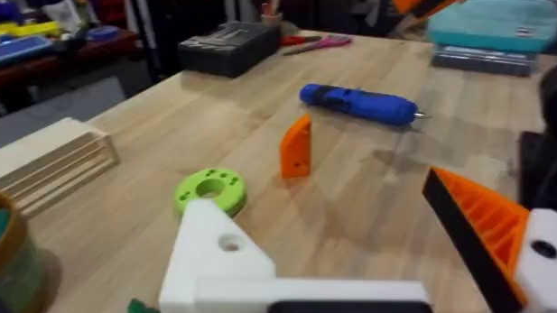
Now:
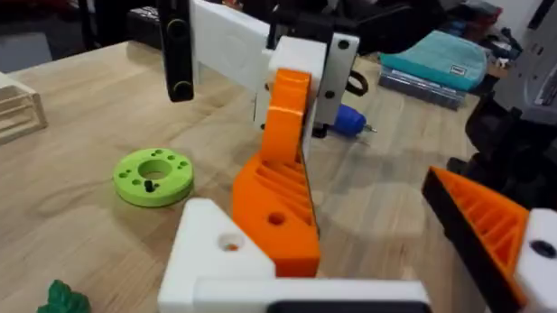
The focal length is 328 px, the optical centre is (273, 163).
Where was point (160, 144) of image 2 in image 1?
[215, 163]
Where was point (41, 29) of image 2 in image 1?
[115, 72]
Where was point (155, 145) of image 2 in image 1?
[210, 165]
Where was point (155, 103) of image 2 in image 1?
[209, 124]
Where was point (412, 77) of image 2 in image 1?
[470, 50]
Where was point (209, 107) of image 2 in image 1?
[258, 120]
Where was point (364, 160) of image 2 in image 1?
[419, 149]
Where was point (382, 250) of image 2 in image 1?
[446, 244]
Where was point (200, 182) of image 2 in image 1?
[253, 195]
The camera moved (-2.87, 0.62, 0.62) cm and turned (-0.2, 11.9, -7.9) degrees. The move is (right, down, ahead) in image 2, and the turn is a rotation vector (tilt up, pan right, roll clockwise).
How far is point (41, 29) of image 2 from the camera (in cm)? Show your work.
Same point in image 1: (115, 72)
Lens distortion: small
Corrected for the turn = (115, 72) rotated by (0.2, -11.9, 7.9) degrees = (37, 30)
Disparity in x = 37 - 41 = -4 px, too small to triangulate
Depth: about 273.6 cm
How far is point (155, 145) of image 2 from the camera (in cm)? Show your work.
Same point in image 1: (210, 165)
Lens distortion: small
Corrected for the turn = (210, 165) rotated by (0.2, -11.9, 7.9) degrees = (136, 150)
Disparity in x = 136 - 155 = -19 px
Pixels from centre = 136 - 273 = -137 px
Depth = (focal length * move right - pixels from centre * move ahead) / disparity = (328 * (-2.87) - (-137) * 0.62) / (-19) = (-941.36 - (-84.94)) / (-19) = -856.42 / (-19) = 45.1 cm
